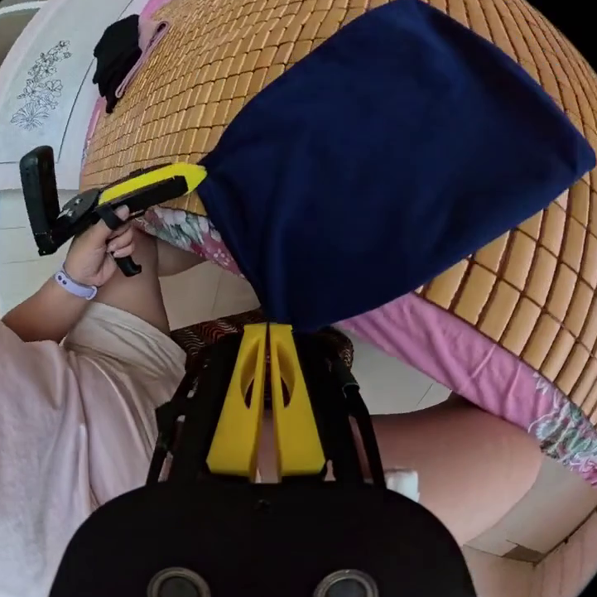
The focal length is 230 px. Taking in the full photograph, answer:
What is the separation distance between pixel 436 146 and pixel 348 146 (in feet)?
0.201

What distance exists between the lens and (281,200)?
172mm

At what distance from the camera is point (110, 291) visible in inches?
10.47

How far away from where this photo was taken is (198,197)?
0.232m

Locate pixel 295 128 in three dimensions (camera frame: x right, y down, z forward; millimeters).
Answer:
(2, -137, 164)

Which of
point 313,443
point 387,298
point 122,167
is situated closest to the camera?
point 313,443

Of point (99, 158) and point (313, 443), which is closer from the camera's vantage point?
point (313, 443)

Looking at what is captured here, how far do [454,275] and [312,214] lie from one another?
4.32 inches

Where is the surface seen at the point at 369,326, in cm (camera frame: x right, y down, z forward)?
(6.1, 2.3, 19.5)

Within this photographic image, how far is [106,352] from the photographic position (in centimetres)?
21.0

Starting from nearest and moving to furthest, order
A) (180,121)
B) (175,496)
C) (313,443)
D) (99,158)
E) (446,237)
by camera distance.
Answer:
(175,496) → (313,443) → (446,237) → (180,121) → (99,158)

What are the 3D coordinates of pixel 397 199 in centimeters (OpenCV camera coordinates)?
(6.5, -6.5, 14.1)

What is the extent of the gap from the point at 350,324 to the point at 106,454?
248 mm

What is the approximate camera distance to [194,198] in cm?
23.7

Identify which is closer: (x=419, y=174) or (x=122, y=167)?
(x=419, y=174)

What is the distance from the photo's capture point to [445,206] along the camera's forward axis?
0.127 meters

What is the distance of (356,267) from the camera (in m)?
0.163

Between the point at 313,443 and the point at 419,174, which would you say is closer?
the point at 313,443

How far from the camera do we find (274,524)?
3.5cm

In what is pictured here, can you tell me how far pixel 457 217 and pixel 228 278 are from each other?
102.5 cm

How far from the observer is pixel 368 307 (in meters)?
0.168

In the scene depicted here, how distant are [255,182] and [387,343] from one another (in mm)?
175

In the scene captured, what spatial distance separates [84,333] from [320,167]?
0.328 meters
